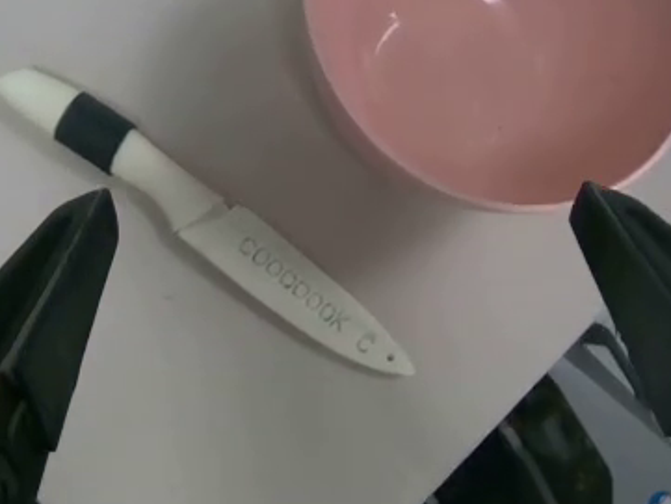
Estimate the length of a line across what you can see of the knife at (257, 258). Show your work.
Actual size ≈ 20.3 cm
Edge pixels: (16, 71), (406, 374)
Size in the image = √((406 - 16)² + (374 - 71)²) = 494 px
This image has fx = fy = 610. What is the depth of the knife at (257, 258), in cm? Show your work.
Distance from the camera = focal length × actual size / size in the image = 610 × 20.3 / 494 = 25.1 cm
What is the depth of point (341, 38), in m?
0.249
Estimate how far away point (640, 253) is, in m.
0.104
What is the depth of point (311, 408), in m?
0.252
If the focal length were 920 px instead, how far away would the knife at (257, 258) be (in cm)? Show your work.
Distance from the camera = focal length × actual size / size in the image = 920 × 20.3 / 494 = 37.8 cm
